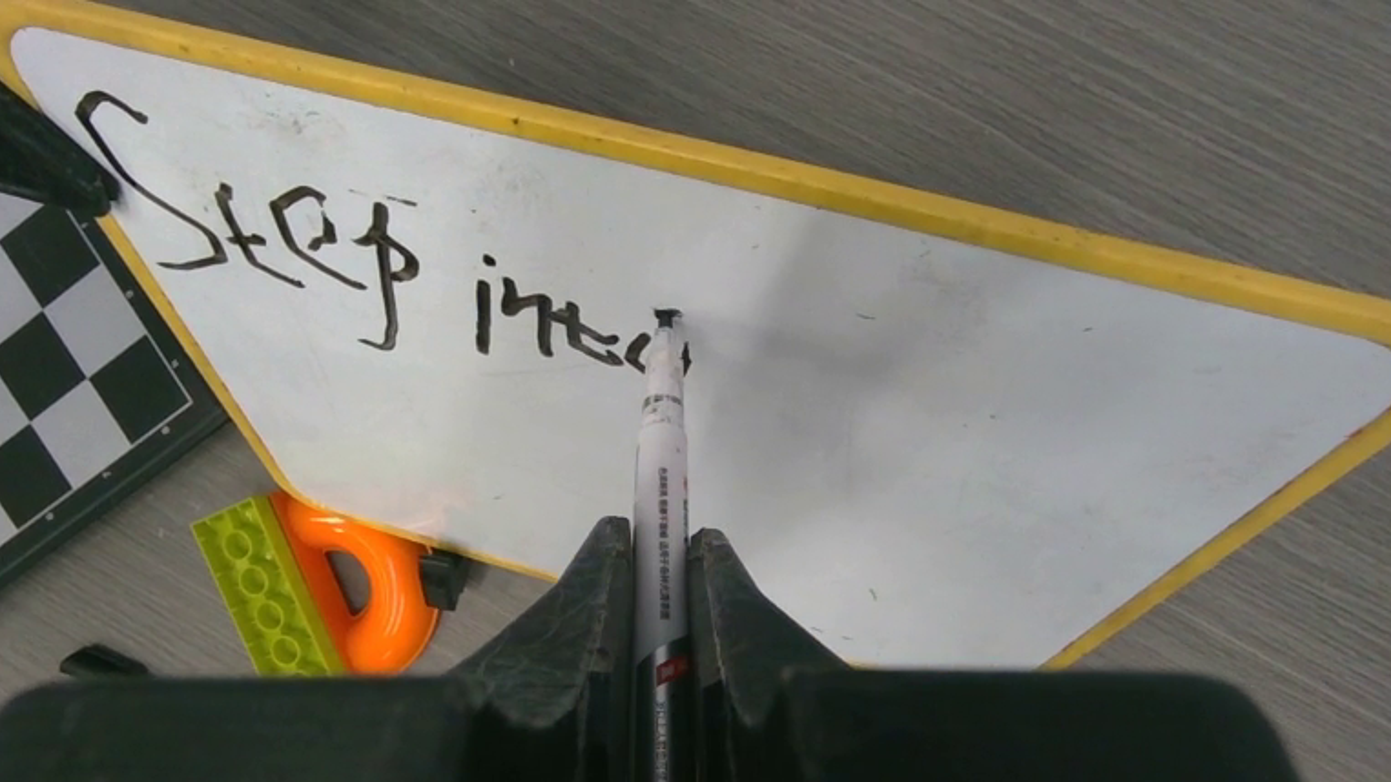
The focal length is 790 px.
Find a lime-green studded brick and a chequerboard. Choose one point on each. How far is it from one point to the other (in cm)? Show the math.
Lime-green studded brick: pixel (241, 536), depth ≈ 32.7 cm
Chequerboard: pixel (62, 400), depth ≈ 34.1 cm
Offset across the image ≈ 10.5 cm
Depth offset = 34.1 - 32.7 = 1.4 cm
Distance = √(offset across the image² + depth offset²) = √(10.5² + 1.4²) = 10.6 cm
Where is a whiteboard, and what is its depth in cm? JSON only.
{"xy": [998, 423], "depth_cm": 17.2}
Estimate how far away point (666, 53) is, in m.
0.32
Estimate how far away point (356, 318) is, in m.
0.21
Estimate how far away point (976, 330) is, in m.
0.15
